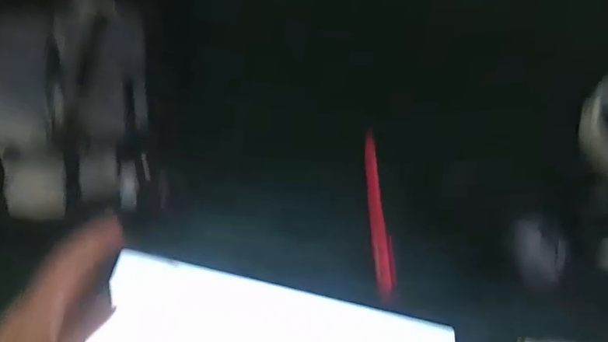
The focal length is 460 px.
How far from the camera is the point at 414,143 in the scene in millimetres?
410

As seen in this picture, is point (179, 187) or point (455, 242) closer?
point (455, 242)

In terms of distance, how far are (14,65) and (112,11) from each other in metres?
0.10

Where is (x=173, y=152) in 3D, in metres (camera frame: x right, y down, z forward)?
(-0.122, -0.017, 0.431)

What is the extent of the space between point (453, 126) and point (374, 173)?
3.19 inches

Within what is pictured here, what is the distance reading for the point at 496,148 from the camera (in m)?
0.36

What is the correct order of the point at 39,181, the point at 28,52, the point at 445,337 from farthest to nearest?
the point at 28,52, the point at 39,181, the point at 445,337

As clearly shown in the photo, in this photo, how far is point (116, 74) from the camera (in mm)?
388

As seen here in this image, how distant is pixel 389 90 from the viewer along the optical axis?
42.7cm

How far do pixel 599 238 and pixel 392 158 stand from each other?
0.17m

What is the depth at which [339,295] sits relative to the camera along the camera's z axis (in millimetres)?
412

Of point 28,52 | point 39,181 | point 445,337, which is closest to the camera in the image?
point 445,337

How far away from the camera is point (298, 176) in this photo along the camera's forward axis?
17.55 inches

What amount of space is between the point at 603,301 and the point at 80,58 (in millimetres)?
454

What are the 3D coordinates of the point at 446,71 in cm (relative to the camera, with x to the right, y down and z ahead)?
(12.4, -8.6, 40.0)

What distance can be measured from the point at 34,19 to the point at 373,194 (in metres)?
0.33

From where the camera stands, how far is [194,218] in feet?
1.41

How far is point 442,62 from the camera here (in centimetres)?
40.4

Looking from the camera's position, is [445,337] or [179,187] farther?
[179,187]

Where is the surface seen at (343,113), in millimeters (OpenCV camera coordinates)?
(38, -55, 443)

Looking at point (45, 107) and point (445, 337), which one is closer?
point (445, 337)

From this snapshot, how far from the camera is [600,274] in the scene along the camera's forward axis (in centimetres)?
33.6

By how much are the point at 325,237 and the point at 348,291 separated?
5.3 cm
